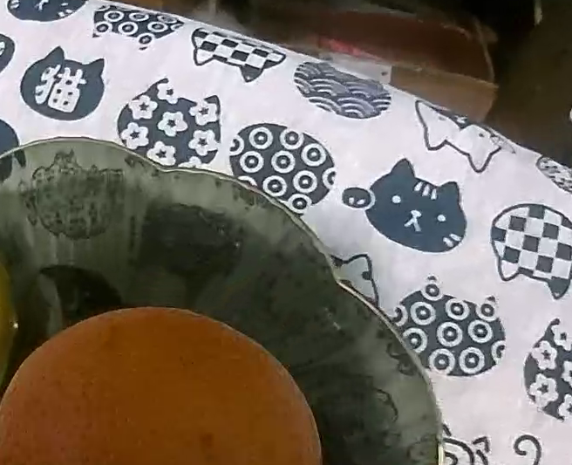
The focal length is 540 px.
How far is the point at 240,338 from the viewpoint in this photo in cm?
9.5

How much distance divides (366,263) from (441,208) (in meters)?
0.039

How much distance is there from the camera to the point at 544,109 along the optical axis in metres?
0.432

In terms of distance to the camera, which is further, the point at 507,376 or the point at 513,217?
the point at 513,217

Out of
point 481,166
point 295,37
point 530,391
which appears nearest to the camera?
point 530,391

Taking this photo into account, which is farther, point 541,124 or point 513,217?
point 541,124

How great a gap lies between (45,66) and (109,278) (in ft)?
0.331

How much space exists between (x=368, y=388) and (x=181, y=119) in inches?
5.03

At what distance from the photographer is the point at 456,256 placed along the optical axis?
19.7 cm

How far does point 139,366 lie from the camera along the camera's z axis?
8.2 centimetres

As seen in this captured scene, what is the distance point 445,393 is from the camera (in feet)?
0.567

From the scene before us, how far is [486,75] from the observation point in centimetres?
54.7

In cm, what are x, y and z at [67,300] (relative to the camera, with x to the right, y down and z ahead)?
(-8.1, 2.5, 18.8)

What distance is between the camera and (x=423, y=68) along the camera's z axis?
1.757 ft

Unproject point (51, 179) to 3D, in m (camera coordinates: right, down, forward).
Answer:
(-0.091, -0.022, 0.196)

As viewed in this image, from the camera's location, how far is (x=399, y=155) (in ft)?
0.689

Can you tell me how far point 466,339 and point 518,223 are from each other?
0.053 metres

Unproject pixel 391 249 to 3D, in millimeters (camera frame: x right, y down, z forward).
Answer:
(40, 6, 199)

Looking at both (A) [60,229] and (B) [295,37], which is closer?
(A) [60,229]

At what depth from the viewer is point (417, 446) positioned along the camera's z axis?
13.0 centimetres

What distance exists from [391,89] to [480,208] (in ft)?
0.206

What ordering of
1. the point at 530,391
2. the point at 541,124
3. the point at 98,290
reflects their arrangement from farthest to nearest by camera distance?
the point at 541,124 → the point at 98,290 → the point at 530,391

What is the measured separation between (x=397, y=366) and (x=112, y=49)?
0.567ft
